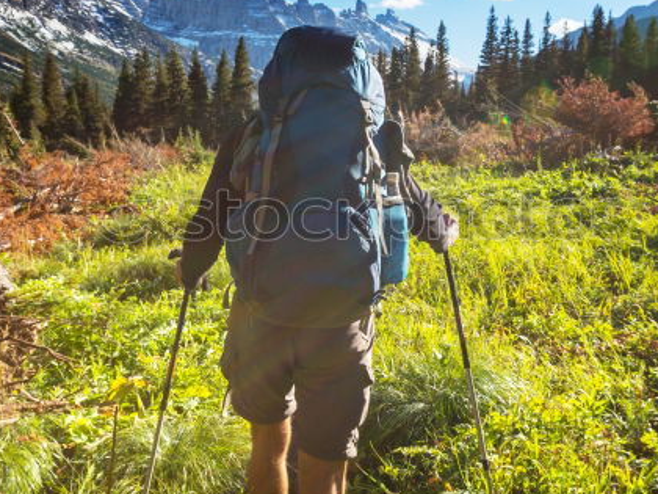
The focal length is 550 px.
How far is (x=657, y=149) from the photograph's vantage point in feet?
42.4

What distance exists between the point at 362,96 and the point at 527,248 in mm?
4690

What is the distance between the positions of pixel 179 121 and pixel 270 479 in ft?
175

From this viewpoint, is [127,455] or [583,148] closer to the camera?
[127,455]

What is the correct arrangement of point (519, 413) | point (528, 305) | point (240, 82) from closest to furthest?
point (519, 413)
point (528, 305)
point (240, 82)

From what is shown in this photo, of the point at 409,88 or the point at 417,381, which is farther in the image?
the point at 409,88

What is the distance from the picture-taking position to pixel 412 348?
4443 mm

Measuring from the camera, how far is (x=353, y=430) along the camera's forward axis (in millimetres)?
2406

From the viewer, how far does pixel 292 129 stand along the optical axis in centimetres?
235

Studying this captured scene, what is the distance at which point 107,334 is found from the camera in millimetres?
4678

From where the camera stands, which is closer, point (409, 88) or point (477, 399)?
point (477, 399)

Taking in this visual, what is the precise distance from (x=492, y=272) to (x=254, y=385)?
13.3 ft

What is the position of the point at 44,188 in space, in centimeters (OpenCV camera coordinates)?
(-437, -94, 880)

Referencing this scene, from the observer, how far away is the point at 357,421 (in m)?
2.40

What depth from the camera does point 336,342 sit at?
2338 millimetres

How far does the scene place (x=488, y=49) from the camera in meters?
71.9

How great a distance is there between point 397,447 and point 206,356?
190cm

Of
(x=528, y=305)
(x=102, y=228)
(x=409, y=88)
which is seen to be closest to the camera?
(x=528, y=305)

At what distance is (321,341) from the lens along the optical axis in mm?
2342

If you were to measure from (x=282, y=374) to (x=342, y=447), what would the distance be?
0.41 metres

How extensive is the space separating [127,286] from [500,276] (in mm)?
4221

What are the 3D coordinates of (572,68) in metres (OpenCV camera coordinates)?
(28.18, -20.57, 59.82)

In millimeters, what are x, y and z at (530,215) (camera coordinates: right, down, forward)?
(3119, -498, 8133)
